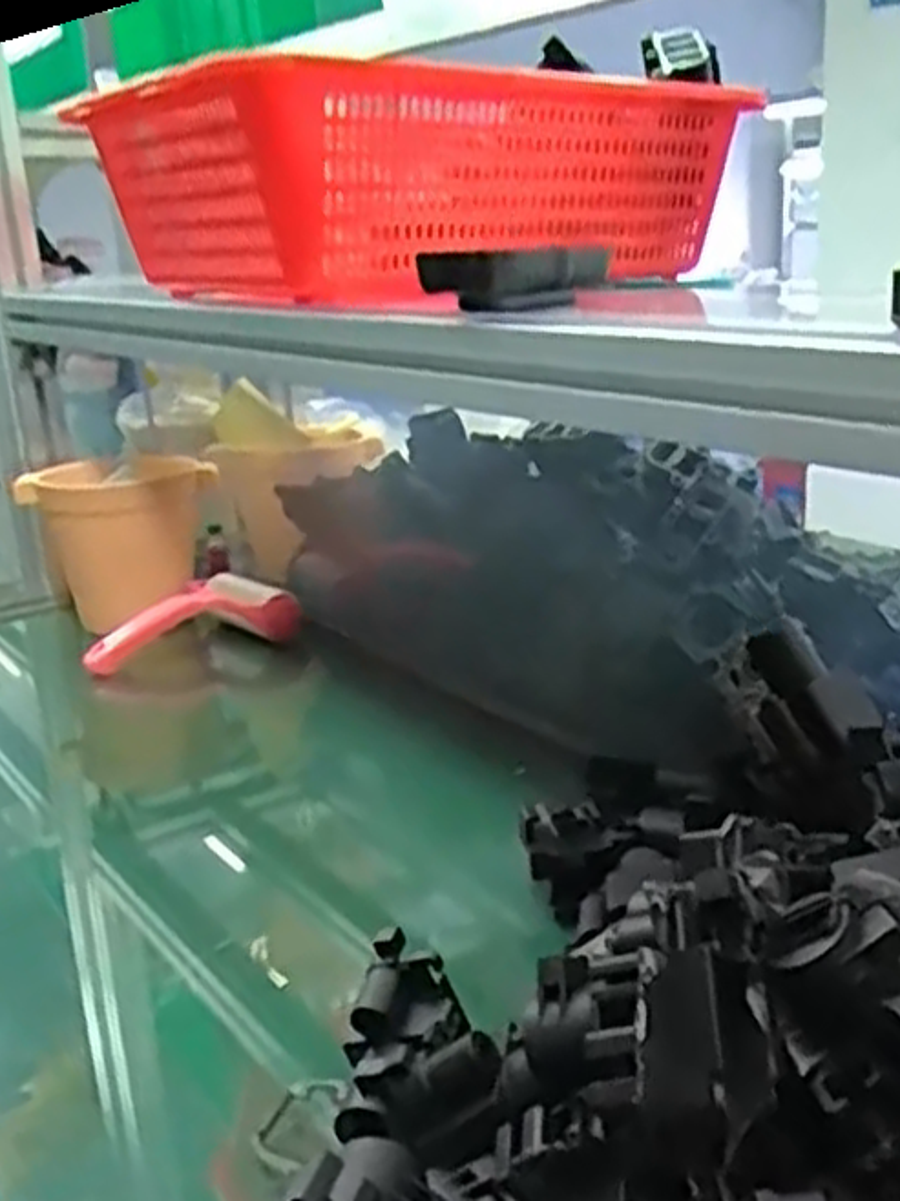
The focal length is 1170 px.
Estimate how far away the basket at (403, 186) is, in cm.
77.4
